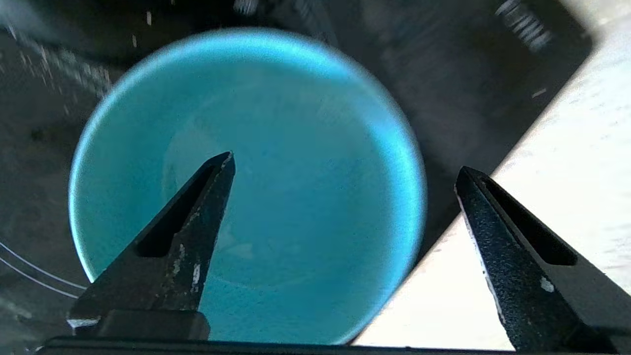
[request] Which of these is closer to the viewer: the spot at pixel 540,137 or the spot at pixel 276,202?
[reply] Looks like the spot at pixel 276,202.
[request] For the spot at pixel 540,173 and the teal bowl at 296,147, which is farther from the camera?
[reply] The spot at pixel 540,173 is the more distant one.
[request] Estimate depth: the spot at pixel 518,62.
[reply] That's 168 mm.
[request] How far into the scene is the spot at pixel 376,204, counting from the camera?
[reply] Looks like 144 mm.
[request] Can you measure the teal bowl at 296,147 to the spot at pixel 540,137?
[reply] Looks like 137 mm.
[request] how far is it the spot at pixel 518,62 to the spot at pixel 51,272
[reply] Roughly 255 mm.
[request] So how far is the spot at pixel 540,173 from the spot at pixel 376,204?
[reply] About 106 mm.
